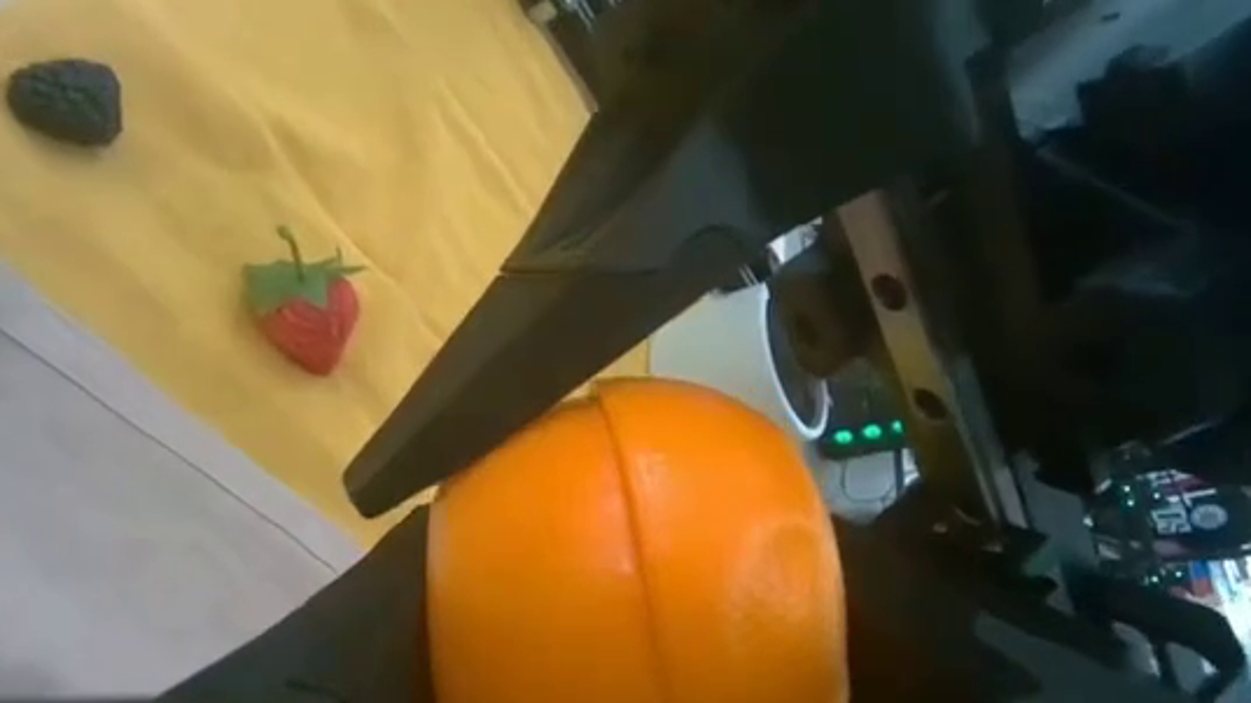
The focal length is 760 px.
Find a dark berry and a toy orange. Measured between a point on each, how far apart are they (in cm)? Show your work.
Dark berry: at (64, 94), depth ≈ 20.7 cm
Toy orange: at (640, 592), depth ≈ 7.6 cm
Difference across the image ≈ 17.3 cm
Depth difference = 20.7 - 7.6 = 13.1 cm
Distance = sqrt(difference across the image^2 + depth difference^2) = sqrt(17.3^2 + 13.1^2) = 21.7 cm
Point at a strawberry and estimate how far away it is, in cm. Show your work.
Location: (302, 295)
Edges: (243, 272), (353, 329)
Apparent span = sqrt((353 - 243)^2 + (329 - 272)^2) = 124 px
Actual span ≈ 4.1 cm
Distance = focal length * actual span / apparent span = 760 * 4.1 / 124 = 25.1 cm
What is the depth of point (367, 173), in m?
0.31
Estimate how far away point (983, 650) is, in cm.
6.3
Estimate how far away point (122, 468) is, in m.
0.20
